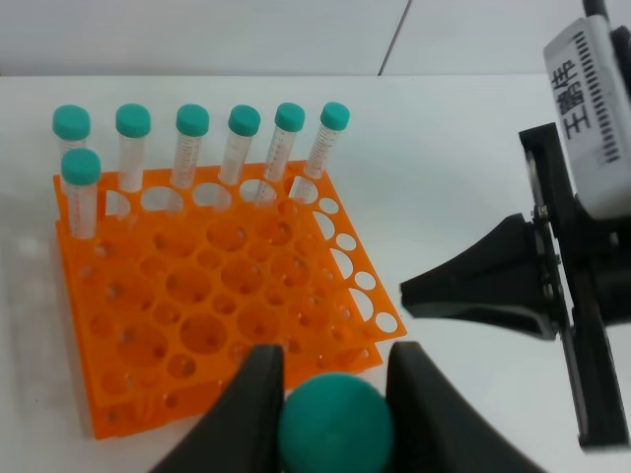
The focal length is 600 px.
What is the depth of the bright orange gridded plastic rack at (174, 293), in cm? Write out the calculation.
Real size: about 20.6 cm
Edge pixels: (72, 309), (365, 254)
Size in pixels = sqrt((365 - 72)^2 + (309 - 254)^2) = 298 px
Depth = focal length * real size / size in pixels = 600 * 20.6 / 298 = 41.5 cm
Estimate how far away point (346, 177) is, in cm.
58.1
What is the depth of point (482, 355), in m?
0.496
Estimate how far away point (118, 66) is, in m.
0.569
